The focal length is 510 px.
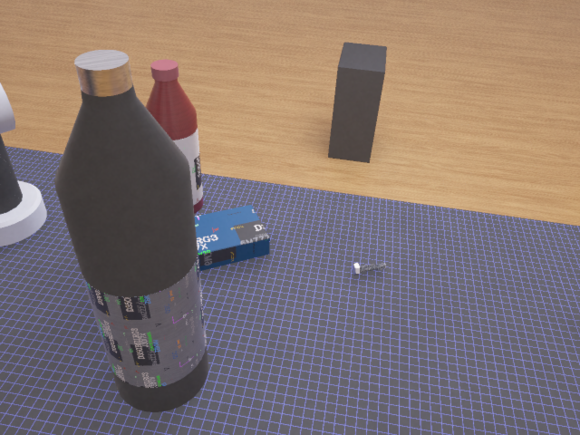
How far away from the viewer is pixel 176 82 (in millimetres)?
577

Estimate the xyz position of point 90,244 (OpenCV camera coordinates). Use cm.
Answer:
(-13.1, 1.7, 33.1)

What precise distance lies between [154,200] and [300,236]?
350mm

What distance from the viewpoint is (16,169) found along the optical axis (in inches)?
28.95

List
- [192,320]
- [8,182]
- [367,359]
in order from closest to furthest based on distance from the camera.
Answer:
[192,320] < [367,359] < [8,182]

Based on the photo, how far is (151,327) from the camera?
38.4cm

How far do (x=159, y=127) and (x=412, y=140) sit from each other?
1.883 m

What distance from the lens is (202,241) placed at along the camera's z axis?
1.949ft

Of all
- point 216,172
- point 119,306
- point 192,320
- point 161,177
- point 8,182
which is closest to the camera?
point 161,177

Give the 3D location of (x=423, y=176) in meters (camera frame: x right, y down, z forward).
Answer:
(0.501, -0.154, 1.895)

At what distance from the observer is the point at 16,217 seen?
60.2 centimetres

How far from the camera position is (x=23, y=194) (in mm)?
636

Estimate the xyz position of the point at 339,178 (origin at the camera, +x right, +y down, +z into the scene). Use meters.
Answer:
(0.181, -0.141, 1.856)

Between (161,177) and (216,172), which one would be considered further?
(216,172)

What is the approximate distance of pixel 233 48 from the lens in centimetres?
277.4

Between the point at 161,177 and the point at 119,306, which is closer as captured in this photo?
the point at 161,177

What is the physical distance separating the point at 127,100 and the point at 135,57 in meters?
2.538

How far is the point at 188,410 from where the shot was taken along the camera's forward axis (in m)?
0.460

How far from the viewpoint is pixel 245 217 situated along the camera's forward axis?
2.075ft

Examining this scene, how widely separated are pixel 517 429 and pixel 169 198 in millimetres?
376

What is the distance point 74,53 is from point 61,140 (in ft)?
2.904

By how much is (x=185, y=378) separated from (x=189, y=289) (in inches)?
4.00
